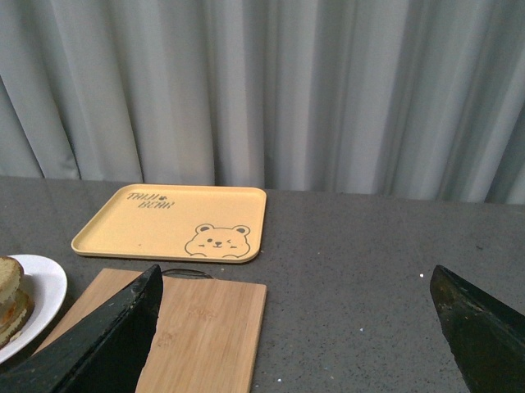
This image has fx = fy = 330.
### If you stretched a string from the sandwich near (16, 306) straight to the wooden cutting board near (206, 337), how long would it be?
about 24.2 cm

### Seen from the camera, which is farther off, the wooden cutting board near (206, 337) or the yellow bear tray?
the yellow bear tray

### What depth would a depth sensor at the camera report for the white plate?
about 45.1 cm

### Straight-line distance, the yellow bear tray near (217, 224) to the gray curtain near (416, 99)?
about 45.0 cm

